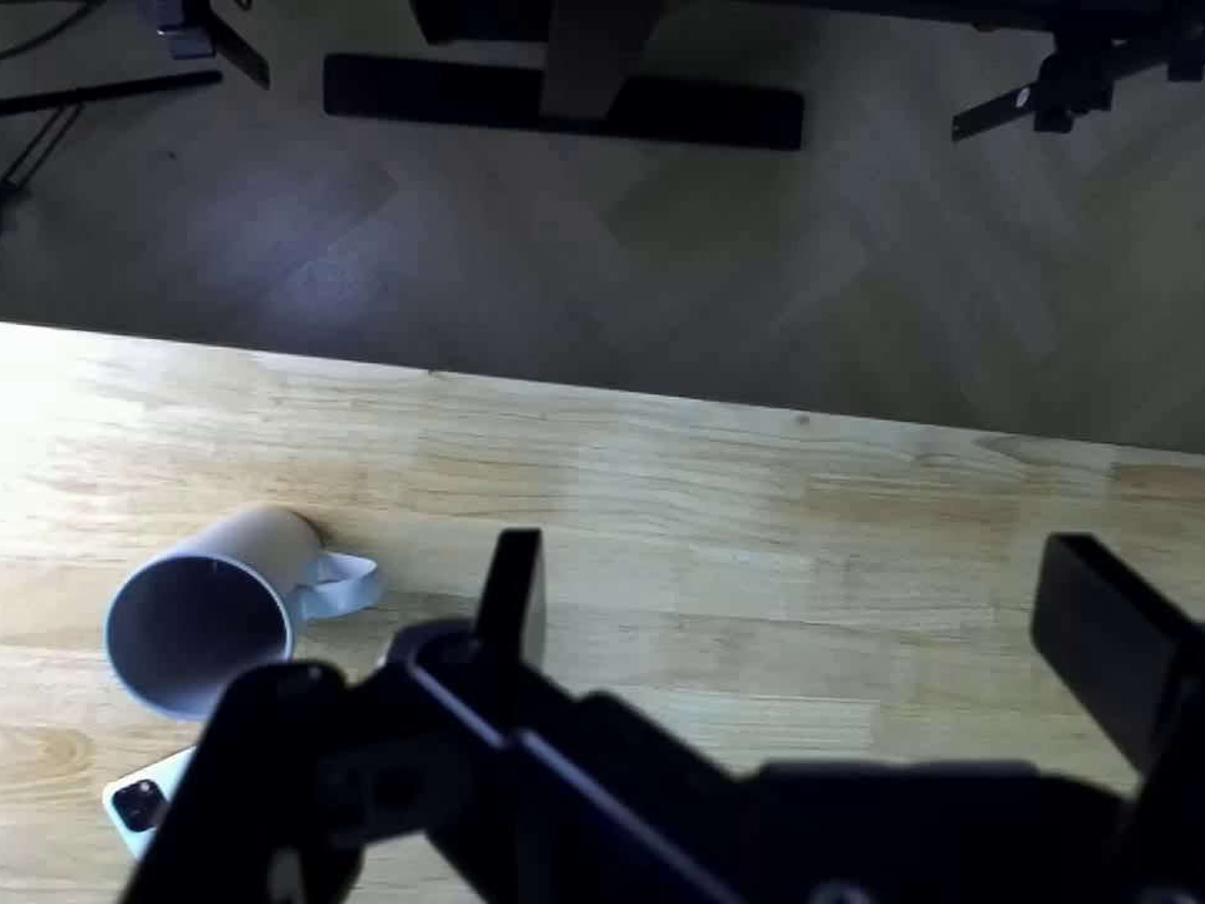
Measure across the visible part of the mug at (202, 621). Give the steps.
Real size ≈ 12.7 cm
Edge pixels: (118, 680), (322, 540)
Apparent size = √((322 - 118)² + (680 - 540)²) = 247 px
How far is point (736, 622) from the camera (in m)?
0.599
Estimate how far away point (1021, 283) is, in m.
1.338
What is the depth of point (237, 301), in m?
1.200
